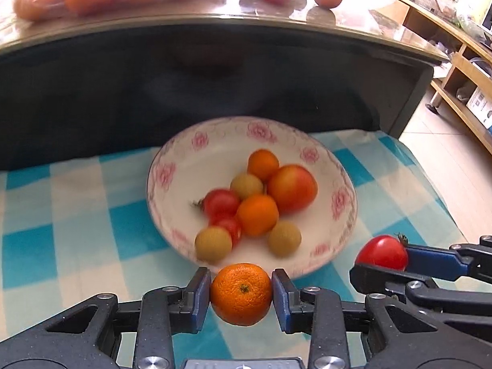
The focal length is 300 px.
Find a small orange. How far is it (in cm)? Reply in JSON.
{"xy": [240, 289], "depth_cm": 13.6}
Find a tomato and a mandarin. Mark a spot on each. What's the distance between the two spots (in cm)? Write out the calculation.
Tomato: pixel (222, 220), depth ~ 22.5 cm
Mandarin: pixel (263, 162), depth ~ 26.5 cm
Gap across the image ~ 6.0 cm
Depth gap = 26.5 - 22.5 = 4.0 cm
Straight-line distance = sqrt(gap across the image**2 + depth gap**2) = sqrt(6.0**2 + 4.0**2) = 7.2 cm
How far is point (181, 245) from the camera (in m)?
0.21
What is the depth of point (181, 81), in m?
0.25
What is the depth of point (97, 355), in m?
0.06
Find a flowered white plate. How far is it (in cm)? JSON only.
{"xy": [202, 157], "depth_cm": 29.4}
